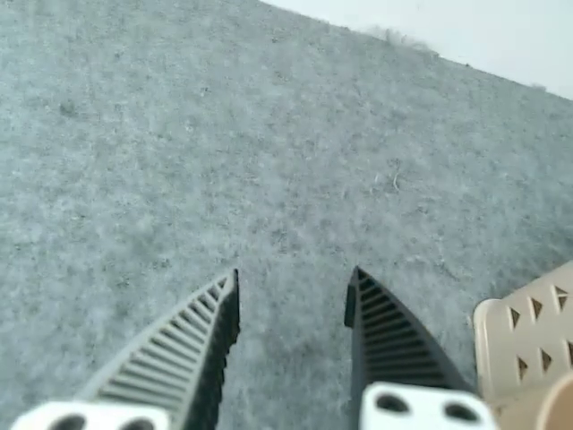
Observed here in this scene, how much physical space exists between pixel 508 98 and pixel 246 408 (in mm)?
281

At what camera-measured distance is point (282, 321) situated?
0.202 metres

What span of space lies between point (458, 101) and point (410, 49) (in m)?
0.058

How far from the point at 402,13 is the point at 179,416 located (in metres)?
0.344

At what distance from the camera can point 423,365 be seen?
0.284ft

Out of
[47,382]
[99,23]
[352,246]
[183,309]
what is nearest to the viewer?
[183,309]

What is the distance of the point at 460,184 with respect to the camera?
0.850 ft

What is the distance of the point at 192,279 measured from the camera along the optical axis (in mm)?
204

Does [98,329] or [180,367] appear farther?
[98,329]

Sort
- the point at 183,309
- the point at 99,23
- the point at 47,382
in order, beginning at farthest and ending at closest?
the point at 99,23
the point at 47,382
the point at 183,309

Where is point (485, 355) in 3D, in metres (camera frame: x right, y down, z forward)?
(0.103, 0.071, 0.208)

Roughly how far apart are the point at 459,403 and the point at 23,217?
0.213 metres

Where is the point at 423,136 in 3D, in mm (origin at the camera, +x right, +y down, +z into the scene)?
(93, -55, 274)

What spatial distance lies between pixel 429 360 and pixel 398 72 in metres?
0.259

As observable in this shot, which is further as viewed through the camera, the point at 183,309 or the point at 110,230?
the point at 110,230

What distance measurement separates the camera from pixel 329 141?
0.260 m

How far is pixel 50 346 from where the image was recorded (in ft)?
0.590

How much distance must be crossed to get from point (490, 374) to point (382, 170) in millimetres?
127

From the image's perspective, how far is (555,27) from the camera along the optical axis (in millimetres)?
327

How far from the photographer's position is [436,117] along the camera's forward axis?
284mm

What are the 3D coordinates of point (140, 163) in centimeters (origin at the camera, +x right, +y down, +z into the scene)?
(-8.3, -3.1, 23.1)

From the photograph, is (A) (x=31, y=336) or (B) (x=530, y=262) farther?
(B) (x=530, y=262)

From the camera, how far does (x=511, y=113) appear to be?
0.297 m
